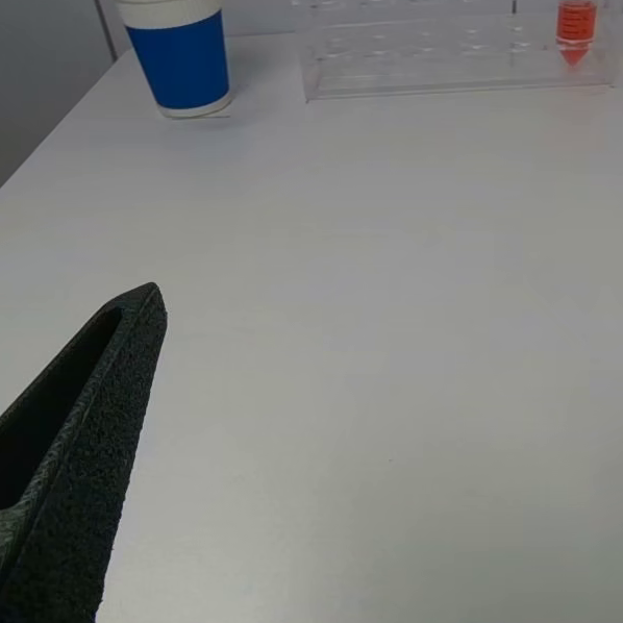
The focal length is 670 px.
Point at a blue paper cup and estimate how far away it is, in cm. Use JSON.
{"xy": [169, 4], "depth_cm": 46.0}
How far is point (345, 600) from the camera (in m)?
0.218
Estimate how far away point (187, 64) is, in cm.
49.3
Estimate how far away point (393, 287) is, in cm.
34.0
